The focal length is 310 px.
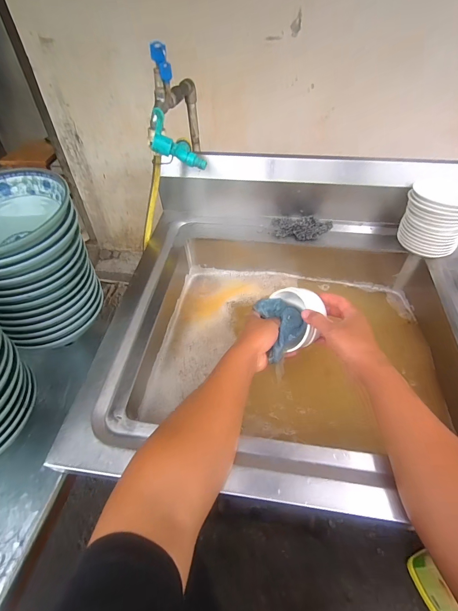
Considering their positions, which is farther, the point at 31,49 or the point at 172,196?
the point at 31,49

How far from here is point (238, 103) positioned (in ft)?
3.785

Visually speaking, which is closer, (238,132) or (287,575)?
(287,575)

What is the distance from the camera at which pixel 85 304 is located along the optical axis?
20.15 inches

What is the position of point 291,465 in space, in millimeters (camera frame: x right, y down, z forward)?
(78, 202, 386)

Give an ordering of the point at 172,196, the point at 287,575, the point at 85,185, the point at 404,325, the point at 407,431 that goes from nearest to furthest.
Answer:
the point at 407,431 < the point at 404,325 < the point at 172,196 < the point at 287,575 < the point at 85,185

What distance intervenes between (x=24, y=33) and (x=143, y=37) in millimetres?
403

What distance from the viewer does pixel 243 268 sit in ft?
2.776

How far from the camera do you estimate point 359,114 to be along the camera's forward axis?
1.073 m

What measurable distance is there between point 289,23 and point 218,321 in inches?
39.16

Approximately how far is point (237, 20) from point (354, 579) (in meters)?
1.695

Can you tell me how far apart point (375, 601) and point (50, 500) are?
34.28 inches

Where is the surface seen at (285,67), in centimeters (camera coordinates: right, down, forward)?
(19.4, -81.1, 104.4)

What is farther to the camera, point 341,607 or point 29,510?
point 341,607

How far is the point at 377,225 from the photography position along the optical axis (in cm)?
66.8

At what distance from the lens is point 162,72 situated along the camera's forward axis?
49.3cm

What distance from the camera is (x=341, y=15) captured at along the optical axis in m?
0.930

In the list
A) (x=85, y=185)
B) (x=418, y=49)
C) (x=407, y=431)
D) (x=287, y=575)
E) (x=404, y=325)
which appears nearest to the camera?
(x=407, y=431)

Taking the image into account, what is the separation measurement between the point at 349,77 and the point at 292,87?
18.7cm

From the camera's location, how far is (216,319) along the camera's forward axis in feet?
2.114

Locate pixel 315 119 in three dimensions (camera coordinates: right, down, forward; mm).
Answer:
(317, -682, 1123)

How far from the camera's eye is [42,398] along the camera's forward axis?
0.506m

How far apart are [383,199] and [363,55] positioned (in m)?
0.655
